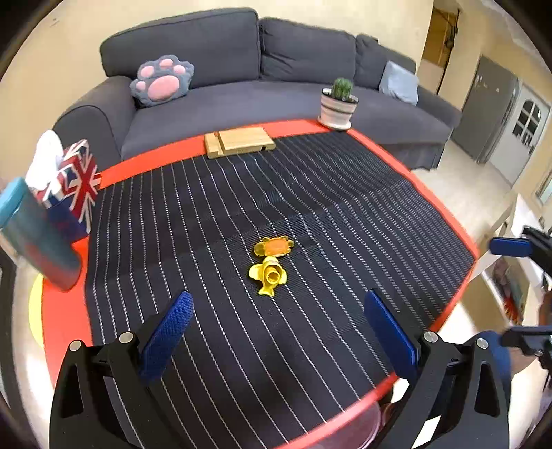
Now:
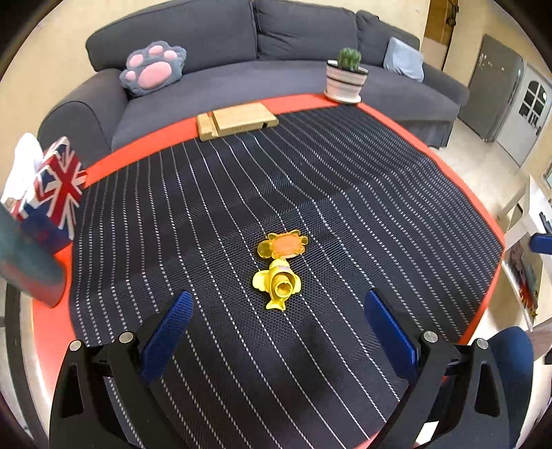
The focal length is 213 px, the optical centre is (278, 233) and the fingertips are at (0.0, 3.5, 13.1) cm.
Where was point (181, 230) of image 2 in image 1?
[192, 232]
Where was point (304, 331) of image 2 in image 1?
[288, 313]
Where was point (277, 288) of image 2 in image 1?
[268, 277]
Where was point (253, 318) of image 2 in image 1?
[248, 302]
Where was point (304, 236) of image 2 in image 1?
[291, 240]
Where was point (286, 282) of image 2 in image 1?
[275, 272]
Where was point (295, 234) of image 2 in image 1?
[284, 238]
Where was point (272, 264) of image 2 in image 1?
[265, 260]
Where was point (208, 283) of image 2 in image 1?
[214, 273]
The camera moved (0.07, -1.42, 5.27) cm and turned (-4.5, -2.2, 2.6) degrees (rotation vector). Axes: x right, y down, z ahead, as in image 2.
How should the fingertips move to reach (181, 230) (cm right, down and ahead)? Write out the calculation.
Match in image 1: (192, 232)
Lens distortion: small
Without the rotation = (192, 232) rotated by (4.5, 2.2, -2.6) degrees = (201, 219)
Parallax in x = 201 - 181 = 20 px
Pixels from centre = 201 - 278 = -77 px
Depth = (focal length · move right - pixels from centre · move ahead) / parallax = (213 · 0.07 - (-77) · 5.27) / 20 = (14.91 - (-405.79)) / 20 = 420.7 / 20 = 21.0 cm
Right of the camera ≈ -10.3 cm
Down from the camera ≈ -0.3 cm
From the fingertips = (right, down, depth) - fingertips = (-10.3, -0.3, 21.0) - (0.0, 3.5, 13.1) = (-10.3, -3.8, 7.9) cm
Would closing now pinch that exact spot? no
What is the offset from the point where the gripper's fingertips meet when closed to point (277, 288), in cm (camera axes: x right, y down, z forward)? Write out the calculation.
Match in image 1: (268, 277)
Lens distortion: small
Without the rotation = (268, 277) rotated by (4.5, 2.2, -2.6) degrees = (278, 260)
Parallax in y = 260 - 288 = -28 px
Pixels from centre = 260 - 233 = 27 px
Depth = (focal length · move down - pixels from centre · move ahead) / parallax = (213 · (-1.42) - 27 · 5.27) / (-28) = (-302.46 - 142.29) / (-28) = -444.75 / (-28) = 15.9 cm
Right of the camera = (x - centre x) · depth / focal length = (277 - 278) · 15.9 / 213 = -0.1 cm
Down from the camera = (y - centre y) · depth / focal length = (288 - 233) · 15.9 / 213 = 4.1 cm
From the fingertips = (right, down, depth) - fingertips = (-0.1, 4.1, 15.9) - (0.0, 3.5, 13.1) = (-0.1, 0.6, 2.8) cm
Would closing now pinch that exact spot? no
